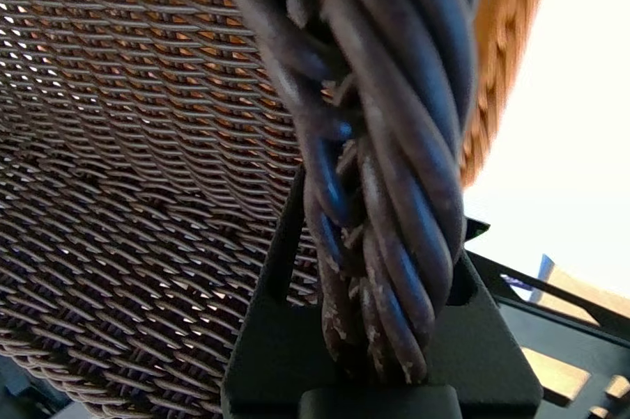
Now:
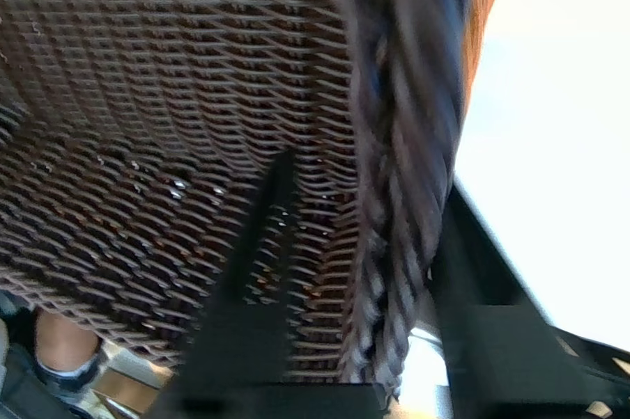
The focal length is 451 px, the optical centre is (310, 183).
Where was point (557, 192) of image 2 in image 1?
[585, 148]
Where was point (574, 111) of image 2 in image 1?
[605, 66]
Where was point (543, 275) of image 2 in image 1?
[567, 237]
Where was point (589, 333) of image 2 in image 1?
[609, 302]
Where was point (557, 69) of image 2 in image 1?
[591, 24]
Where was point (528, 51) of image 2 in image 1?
[566, 6]
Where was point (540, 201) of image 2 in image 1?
[568, 158]
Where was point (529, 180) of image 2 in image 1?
[559, 136]
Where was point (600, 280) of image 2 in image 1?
[622, 243]
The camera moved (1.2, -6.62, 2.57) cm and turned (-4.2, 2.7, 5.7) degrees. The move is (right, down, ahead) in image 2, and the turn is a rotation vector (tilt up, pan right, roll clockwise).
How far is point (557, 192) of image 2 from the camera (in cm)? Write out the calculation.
Match in image 1: (585, 148)
Lens distortion: small
Corrected for the turn = (585, 148) rotated by (4.2, -2.7, -5.7) degrees = (553, 90)
Shift in y = 90 - 192 = -102 px
Pixels from centre = 90 - 183 = -93 px
Depth = (focal length * move down - pixels from centre * move ahead) / shift = (451 * (-6.62) - (-93) * 2.57) / (-102) = (-2985.62 - (-239.01)) / (-102) = -2746.61 / (-102) = 26.9 cm
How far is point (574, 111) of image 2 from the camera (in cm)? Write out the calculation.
Match in image 1: (605, 66)
Lens distortion: small
Corrected for the turn = (605, 66) rotated by (4.2, -2.7, -5.7) degrees = (568, 6)
Shift in y = 6 - 111 = -105 px
Pixels from centre = 6 - 183 = -177 px
Depth = (focal length * move down - pixels from centre * move ahead) / shift = (451 * (-6.62) - (-177) * 2.57) / (-105) = (-2985.62 - (-454.89)) / (-105) = -2530.73 / (-105) = 24.1 cm
